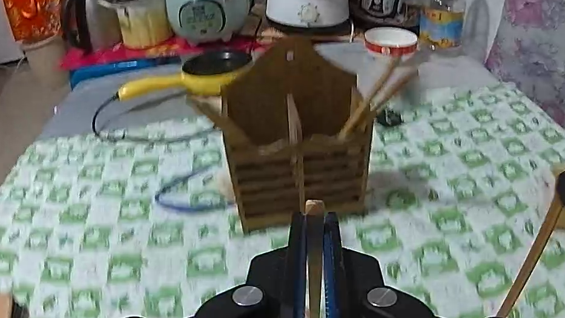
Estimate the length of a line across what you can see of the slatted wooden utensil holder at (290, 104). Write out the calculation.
Actual size ≈ 14.0 cm
Edges: (225, 142), (371, 117)
Size in pixels = √((371 - 225)² + (142 - 117)²) = 148 px
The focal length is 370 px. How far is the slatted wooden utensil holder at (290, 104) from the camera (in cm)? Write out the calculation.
Distance from the camera = focal length · actual size / size in pixels = 370 · 14.0 / 148 = 35.0 cm
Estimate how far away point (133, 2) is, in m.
0.851
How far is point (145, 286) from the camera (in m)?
0.329
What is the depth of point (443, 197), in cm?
43.9
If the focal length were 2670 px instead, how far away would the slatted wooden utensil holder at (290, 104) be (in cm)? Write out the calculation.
Distance from the camera = focal length · actual size / size in pixels = 2670 · 14.0 / 148 = 252.6 cm
